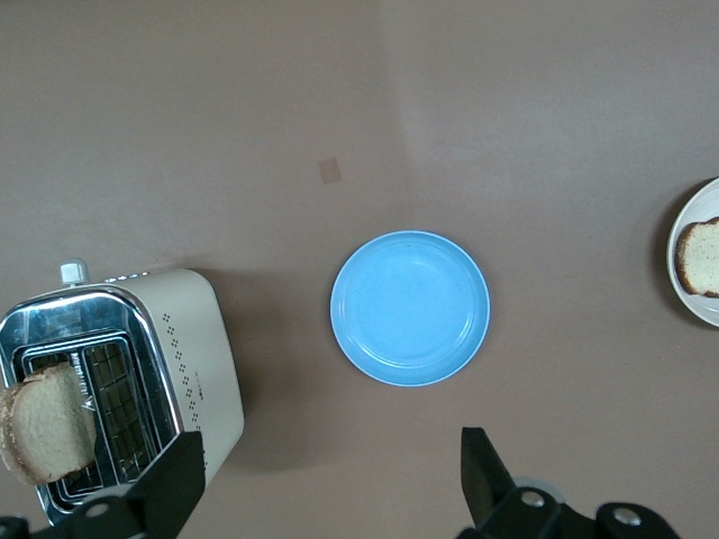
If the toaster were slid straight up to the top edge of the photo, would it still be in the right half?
no
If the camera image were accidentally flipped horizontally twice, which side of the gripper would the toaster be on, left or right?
left
